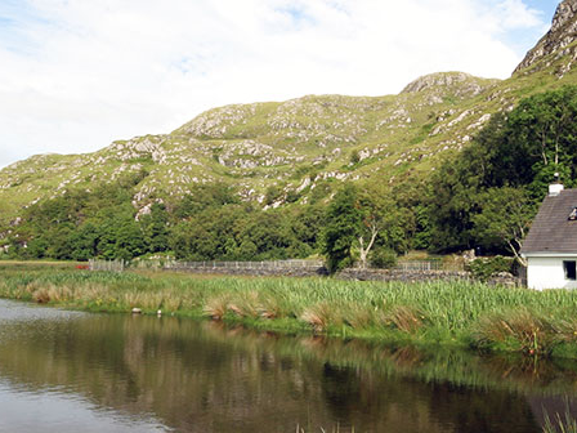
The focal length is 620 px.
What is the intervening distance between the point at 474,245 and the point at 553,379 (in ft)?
162

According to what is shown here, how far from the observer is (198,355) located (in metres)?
21.3

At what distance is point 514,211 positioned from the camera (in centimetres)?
4878

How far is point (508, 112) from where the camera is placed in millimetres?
62364

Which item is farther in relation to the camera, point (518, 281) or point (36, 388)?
point (518, 281)

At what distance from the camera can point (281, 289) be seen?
95.6 ft

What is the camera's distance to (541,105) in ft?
183

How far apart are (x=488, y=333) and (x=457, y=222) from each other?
4900 cm

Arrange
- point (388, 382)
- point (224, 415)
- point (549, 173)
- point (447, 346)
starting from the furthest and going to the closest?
point (549, 173) > point (447, 346) > point (388, 382) > point (224, 415)

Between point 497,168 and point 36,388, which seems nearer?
point 36,388

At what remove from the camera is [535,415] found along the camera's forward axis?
1242 cm

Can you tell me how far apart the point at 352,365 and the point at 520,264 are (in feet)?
96.8

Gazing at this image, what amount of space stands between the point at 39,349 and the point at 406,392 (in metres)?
14.1

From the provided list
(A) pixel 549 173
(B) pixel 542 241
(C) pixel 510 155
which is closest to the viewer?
(B) pixel 542 241

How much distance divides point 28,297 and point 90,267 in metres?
35.5

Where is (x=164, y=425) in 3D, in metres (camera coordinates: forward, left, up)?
(12.70, 2.47, -4.23)

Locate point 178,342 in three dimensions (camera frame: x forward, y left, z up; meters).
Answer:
(24.21, 4.17, -4.85)

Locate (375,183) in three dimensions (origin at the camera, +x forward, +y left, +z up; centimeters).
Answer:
(7471, -1077, 399)

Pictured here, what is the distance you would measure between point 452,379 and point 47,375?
1148 centimetres

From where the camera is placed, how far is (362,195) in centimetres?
6427

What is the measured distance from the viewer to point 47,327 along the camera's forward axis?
28.4 metres

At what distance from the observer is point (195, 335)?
2586 centimetres

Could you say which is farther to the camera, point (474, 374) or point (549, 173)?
point (549, 173)
